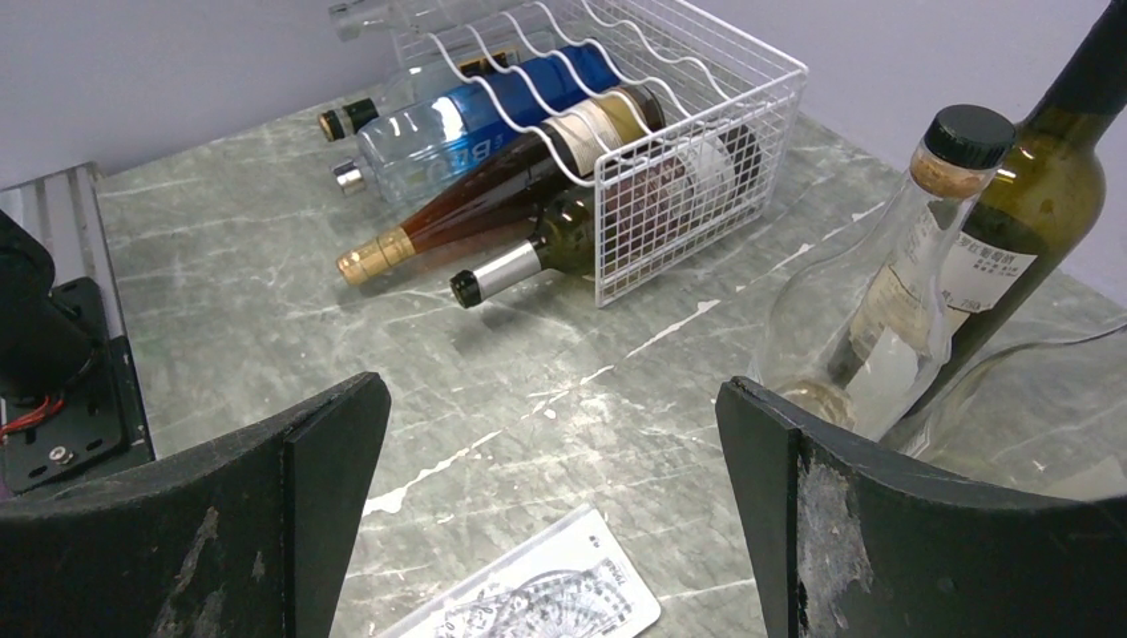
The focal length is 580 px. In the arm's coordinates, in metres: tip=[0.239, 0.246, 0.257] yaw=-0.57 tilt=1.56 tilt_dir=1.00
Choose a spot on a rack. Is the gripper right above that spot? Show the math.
Rack: at (744, 105)
Going straight down, the gripper lands at: (566, 614)
Gap right in the picture ≈ 0.134 m
Gap up in the picture ≈ 0.323 m
Picture right, in the arm's axes = (cos(yaw), sin(yaw)) = (cos(-0.57), sin(-0.57)) = (0.842, -0.540)
Picture up, in the arm's axes = (-sin(yaw), cos(yaw)) = (0.540, 0.842)
Move = gap right * picture right + gap up * picture up = 0.134 * (0.842, -0.540) + 0.323 * (0.540, 0.842) = (0.287, 0.200) m
Goal = tip + move = (0.239, 0.246) + (0.287, 0.200) = (0.526, 0.446) m
Distance to move = sqrt(0.287^2 + 0.200^2) = 0.350 m
Lined up (within 0.02 m)? 0.350 >= 0.02, so no
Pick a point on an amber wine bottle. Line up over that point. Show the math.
Amber wine bottle: at (1034, 213)
Going straight down, the gripper lands at: (566, 614)
Gap right in the picture ≈ 0.223 m
Gap up in the picture ≈ 0.131 m
Picture right, in the arm's axes = (cos(yaw), sin(yaw)) = (cos(-0.57), sin(-0.57)) = (0.842, -0.540)
Picture up, in the arm's axes = (-sin(yaw), cos(yaw)) = (0.540, 0.842)
Move = gap right * picture right + gap up * picture up = 0.223 * (0.842, -0.540) + 0.131 * (0.540, 0.842) = (0.259, -0.010) m
Goal = tip + move = (0.239, 0.246) + (0.259, -0.010) = (0.498, 0.236) m
Distance to move = sqrt(0.259^2 + (-0.010)^2) = 0.259 m
Lined up before the move (within 0.02 m)? 0.259 >= 0.02, so no
